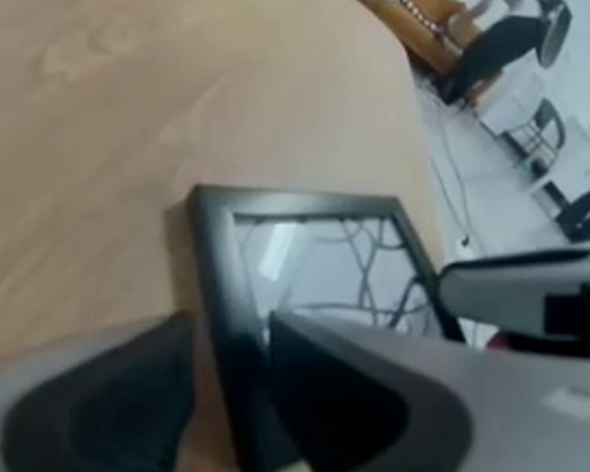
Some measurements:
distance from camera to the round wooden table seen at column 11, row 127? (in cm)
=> About 9.9 cm.
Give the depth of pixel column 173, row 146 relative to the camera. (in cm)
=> About 15.0 cm.
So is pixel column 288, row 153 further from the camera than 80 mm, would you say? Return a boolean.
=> True
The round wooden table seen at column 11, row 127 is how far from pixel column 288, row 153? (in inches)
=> About 6.1 in.
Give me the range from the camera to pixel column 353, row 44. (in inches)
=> About 16.8 in.
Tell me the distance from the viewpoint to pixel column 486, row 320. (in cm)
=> About 16.9 cm.
